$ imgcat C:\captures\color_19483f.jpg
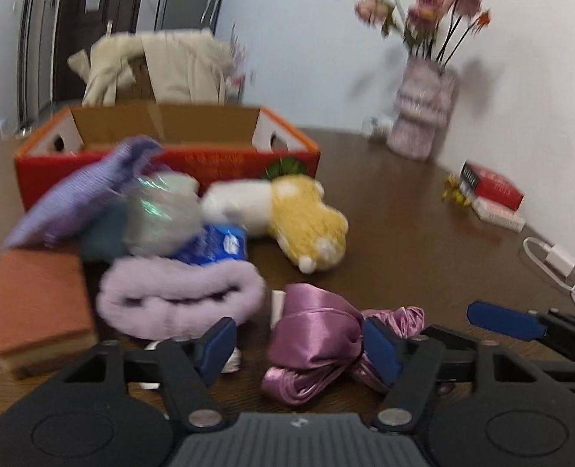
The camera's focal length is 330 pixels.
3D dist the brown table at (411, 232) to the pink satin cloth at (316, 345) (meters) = 0.277
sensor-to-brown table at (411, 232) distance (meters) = 0.383
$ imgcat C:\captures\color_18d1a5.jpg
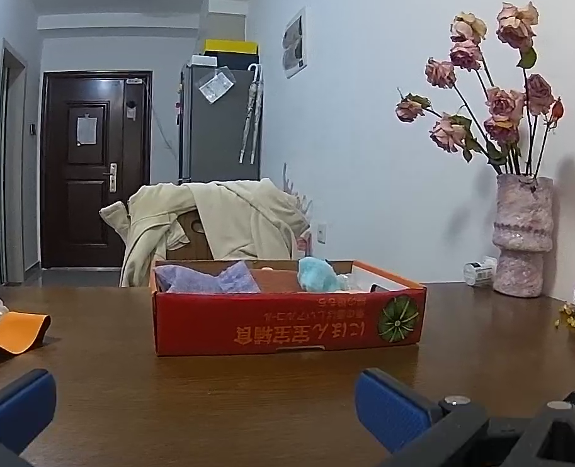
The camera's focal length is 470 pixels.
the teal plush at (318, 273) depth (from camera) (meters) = 0.626
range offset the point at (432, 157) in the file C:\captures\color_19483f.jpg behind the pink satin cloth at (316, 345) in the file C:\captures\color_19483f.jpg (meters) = 0.596
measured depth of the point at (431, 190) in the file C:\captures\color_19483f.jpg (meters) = 0.539
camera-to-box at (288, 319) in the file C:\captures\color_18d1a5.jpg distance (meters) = 0.507
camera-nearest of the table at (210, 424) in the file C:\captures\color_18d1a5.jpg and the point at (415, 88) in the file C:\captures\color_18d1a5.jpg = table at (210, 424) in the file C:\captures\color_18d1a5.jpg
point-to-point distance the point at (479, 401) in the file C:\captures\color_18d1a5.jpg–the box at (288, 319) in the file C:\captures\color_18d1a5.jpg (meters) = 0.222
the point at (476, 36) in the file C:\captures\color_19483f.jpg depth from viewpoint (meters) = 0.556
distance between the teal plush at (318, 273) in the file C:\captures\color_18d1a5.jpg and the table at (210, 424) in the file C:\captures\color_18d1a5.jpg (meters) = 0.315
